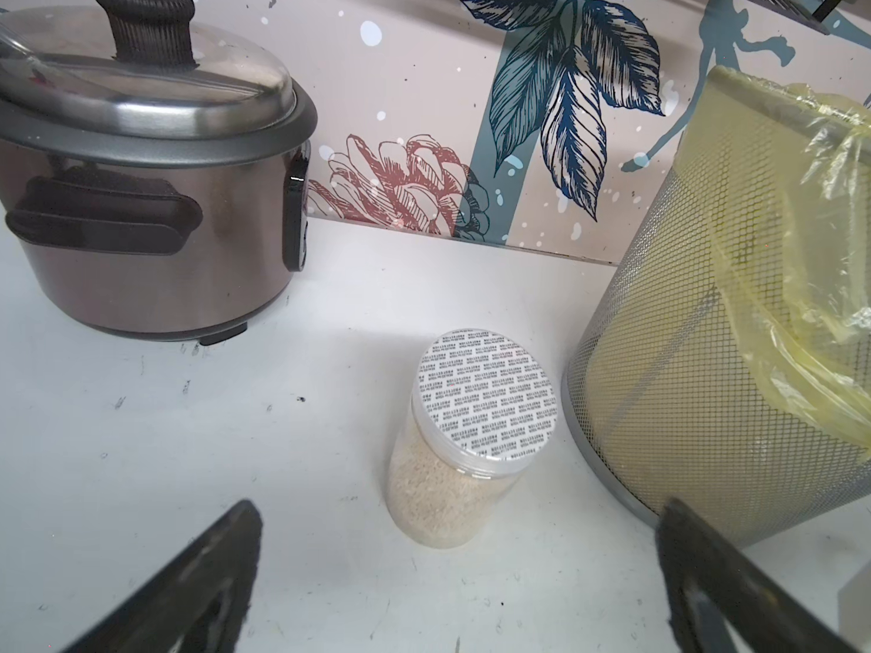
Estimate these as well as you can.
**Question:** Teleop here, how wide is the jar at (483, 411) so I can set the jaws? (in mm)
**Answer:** The jar at (483, 411) measures 69 mm across.

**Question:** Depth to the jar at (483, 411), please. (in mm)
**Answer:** The z-distance from the camera to the jar at (483, 411) is 212 mm.

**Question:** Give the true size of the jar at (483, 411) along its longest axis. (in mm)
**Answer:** The span of the jar at (483, 411) along its longest direction is 141 mm.

